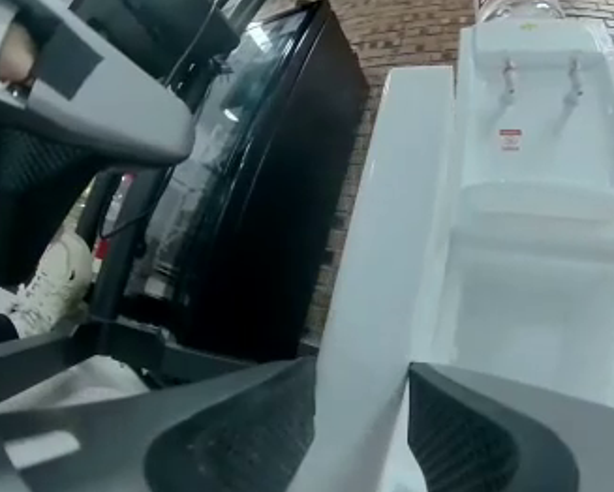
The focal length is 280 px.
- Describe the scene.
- A gripper's dark jaws are on either side of a long white panel, next to a white water dispenser. A black cabinet with a glass front stands to the left, with a brown woven-looking surface behind. Part of a person's light-coloured shoe shows at the left edge.
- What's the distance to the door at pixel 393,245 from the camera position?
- 0.115 metres
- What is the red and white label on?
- It is on the front of the white water dispenser, below the taps.
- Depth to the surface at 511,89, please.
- 0.326 metres
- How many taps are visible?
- Two taps.
